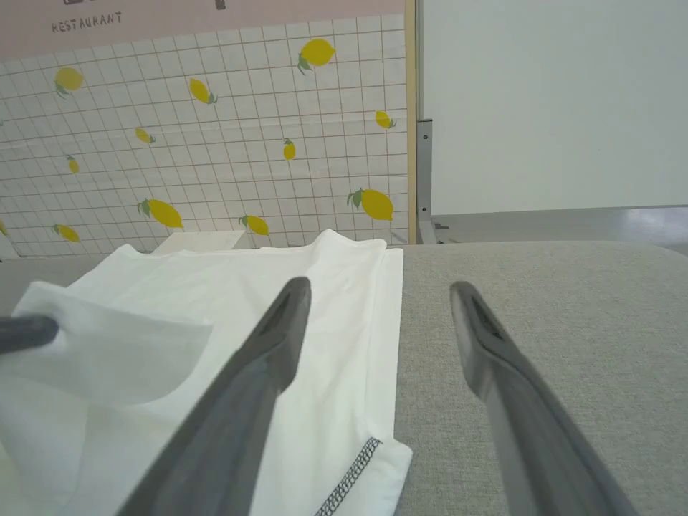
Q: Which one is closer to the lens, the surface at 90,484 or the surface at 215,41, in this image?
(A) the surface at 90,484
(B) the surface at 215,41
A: A
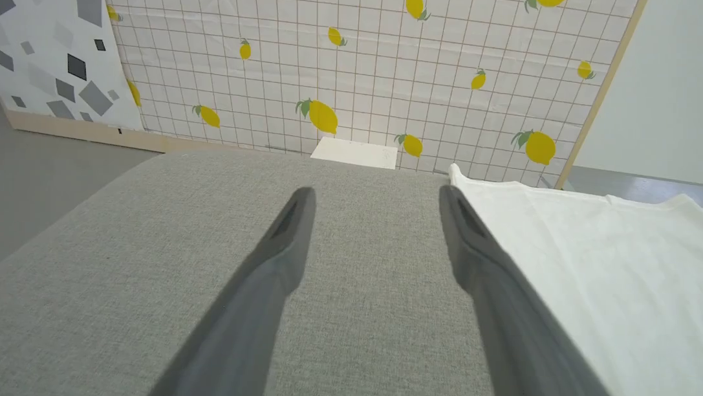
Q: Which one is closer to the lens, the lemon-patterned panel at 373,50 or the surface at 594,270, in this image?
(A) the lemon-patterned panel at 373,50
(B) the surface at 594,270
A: B
